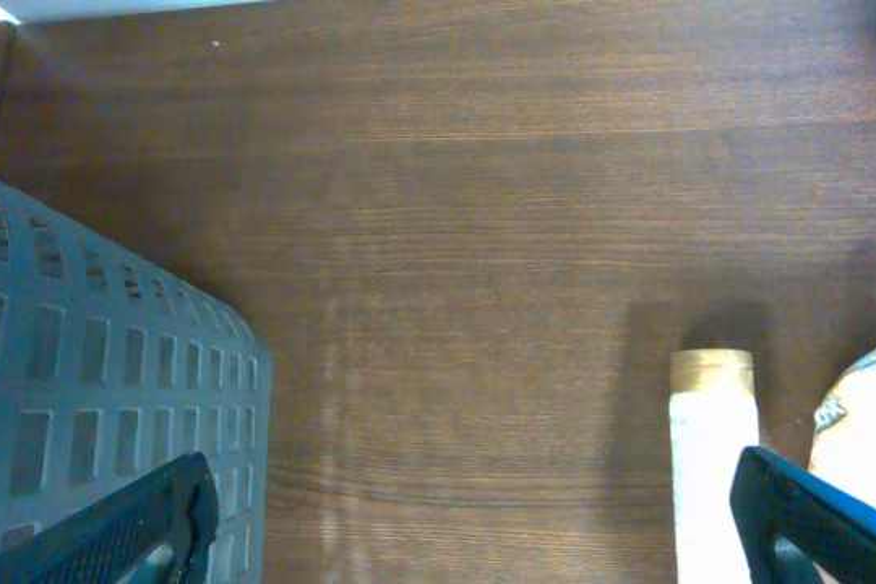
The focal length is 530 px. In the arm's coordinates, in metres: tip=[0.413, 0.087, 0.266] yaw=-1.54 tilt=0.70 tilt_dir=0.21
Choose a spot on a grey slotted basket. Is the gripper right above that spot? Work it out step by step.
Grey slotted basket: at (112, 364)
Spot straight below the gripper: (532, 434)
Offset right in the image ≈ -0.166 m
Offset up in the image ≈ 0.030 m
Image right, in the arm's axes = (cos(yaw), sin(yaw)) = (cos(-1.54), sin(-1.54)) = (0.031, -1.000)
Image up, in the arm's axes = (-sin(yaw), cos(yaw)) = (1.000, 0.031)
Move = offset right · image right + offset up · image up = -0.166 · (0.031, -1.000) + 0.030 · (1.000, 0.031) = (0.025, 0.167) m
New position = tip + move = (0.413, 0.087) + (0.025, 0.167) = (0.438, 0.254) m
Distance to move = √(0.025² + 0.167²) = 0.169 m
Lined up (within 0.02 m)? 0.169 ≥ 0.02, so no
